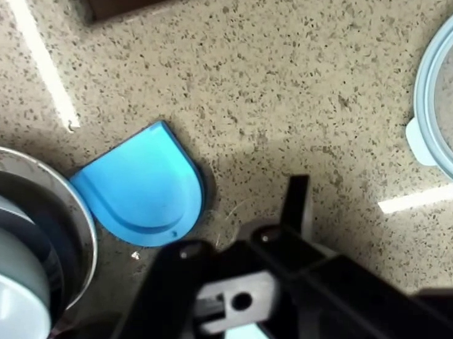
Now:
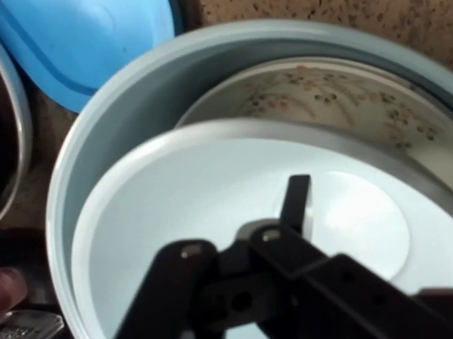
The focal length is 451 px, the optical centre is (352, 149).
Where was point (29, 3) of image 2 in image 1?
[102, 173]
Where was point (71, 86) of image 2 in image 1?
[126, 226]
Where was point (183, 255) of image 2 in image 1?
on the gripper
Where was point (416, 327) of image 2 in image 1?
on the gripper
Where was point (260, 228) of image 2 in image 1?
on the gripper
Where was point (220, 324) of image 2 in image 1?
on the gripper
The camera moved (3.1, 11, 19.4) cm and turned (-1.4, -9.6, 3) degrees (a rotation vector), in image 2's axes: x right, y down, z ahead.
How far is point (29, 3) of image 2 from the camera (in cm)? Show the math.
Same point in image 1: (102, 173)
Lens distortion: small
Corrected for the turn = (102, 173) rotated by (1.4, 9.6, -3) degrees = (195, 171)
Disparity in y = 171 - 3 = 168 px
Pixels from centre = 171 - 149 = 22 px
Depth = (focal length · move down - pixels from centre · move ahead) / disparity = (451 · 11 - 22 · 19.4) / 168 = (4961 - 426.8) / 168 = 4534.2 / 168 = 27.0 cm
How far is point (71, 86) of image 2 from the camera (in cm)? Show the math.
Same point in image 1: (126, 226)
Lens distortion: small
Corrected for the turn = (126, 226) rotated by (1.4, 9.6, -3) degrees = (218, 219)
Disparity in x = 218 - 71 = 147 px
Pixels from centre = 218 - 352 = -134 px
Depth = (focal length · move right - pixels from centre · move ahead) / disparity = (451 · 3.1 - (-134) · 19.4) / 147 = (1398.1 - (-2599.6)) / 147 = 3997.7 / 147 = 27.2 cm
